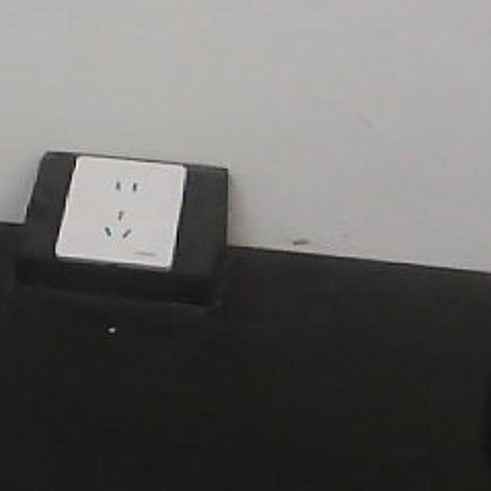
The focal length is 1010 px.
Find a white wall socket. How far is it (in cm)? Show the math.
Position in the image: (122, 204)
Edges: (66, 206), (178, 217)
Size in the image = sqrt((178 - 66)**2 + (217 - 206)**2) = 113 px
Actual size ~ 8.4 cm
Depth = focal length * actual size / size in the image = 1010 * 8.4 / 113 = 75.1 cm
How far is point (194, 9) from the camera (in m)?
0.737
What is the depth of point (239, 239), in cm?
80.4
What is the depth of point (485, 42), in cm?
71.0
